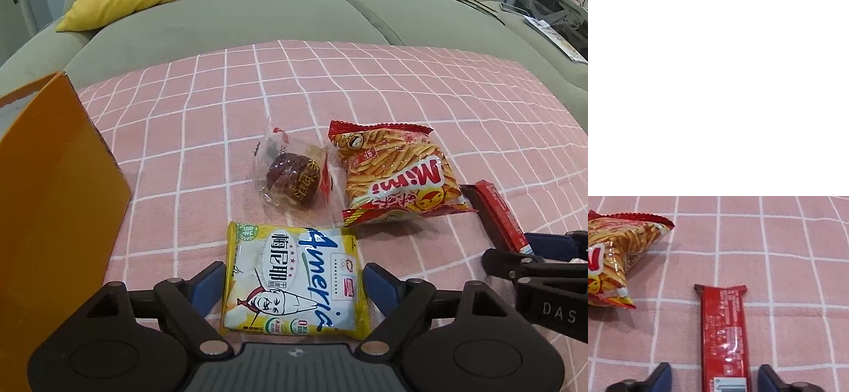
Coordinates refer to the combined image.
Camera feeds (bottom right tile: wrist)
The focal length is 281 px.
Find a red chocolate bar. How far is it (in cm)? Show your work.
Position in the image: (724, 330)
Opposite edges: (701, 363), (748, 361)
Size in the image = sqrt((748 - 701)**2 + (363 - 361)**2) = 47 px
True size ~ 2.7 cm
Distance = focal length * true size / size in the image = 281 * 2.7 / 47 = 16.1 cm
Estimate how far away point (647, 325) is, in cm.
18.4
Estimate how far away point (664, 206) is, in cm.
24.8
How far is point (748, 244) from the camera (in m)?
0.224
